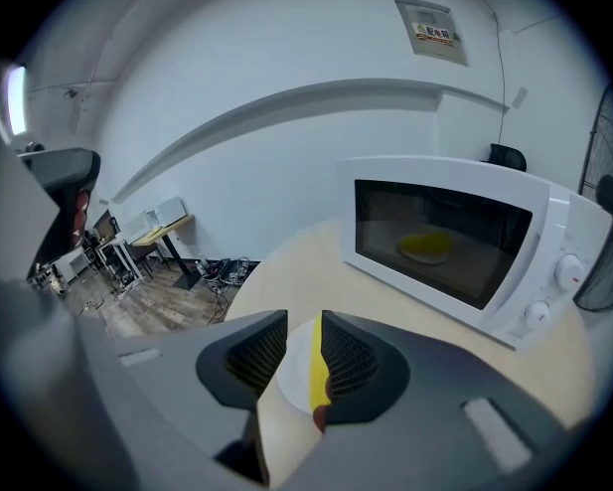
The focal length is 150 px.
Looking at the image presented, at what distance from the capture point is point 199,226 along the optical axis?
1.534 m

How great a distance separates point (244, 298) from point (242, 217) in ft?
3.916

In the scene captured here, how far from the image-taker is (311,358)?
0.648 ft

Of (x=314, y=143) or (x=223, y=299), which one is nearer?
(x=314, y=143)

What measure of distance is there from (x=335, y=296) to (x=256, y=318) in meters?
0.248

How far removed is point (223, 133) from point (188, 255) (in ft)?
5.824

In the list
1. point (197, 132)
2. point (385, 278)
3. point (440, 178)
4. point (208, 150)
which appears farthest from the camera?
point (208, 150)

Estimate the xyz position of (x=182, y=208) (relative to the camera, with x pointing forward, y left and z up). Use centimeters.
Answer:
(139.0, 141.8, 41.2)

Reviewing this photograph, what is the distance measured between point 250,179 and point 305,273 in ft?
3.573

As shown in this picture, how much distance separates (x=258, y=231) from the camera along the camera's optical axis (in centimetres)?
140.9

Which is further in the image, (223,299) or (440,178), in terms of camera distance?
(223,299)

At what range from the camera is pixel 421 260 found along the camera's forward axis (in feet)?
0.704

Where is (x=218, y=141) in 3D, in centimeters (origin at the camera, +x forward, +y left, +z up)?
(100.0, 75.5, 87.6)

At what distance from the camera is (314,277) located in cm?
36.5

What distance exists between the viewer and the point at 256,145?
98.9 cm

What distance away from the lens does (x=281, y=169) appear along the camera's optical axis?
1065mm

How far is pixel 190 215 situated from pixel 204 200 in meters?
0.334

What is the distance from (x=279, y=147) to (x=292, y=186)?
31.1 centimetres

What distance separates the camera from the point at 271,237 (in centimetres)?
142.0

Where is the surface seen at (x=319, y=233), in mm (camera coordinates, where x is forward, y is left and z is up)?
(569, -49, 48)

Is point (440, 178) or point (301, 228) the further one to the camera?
point (301, 228)

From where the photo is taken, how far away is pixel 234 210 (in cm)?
133.0

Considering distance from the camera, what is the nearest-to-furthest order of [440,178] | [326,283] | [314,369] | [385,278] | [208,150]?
[440,178]
[314,369]
[385,278]
[326,283]
[208,150]
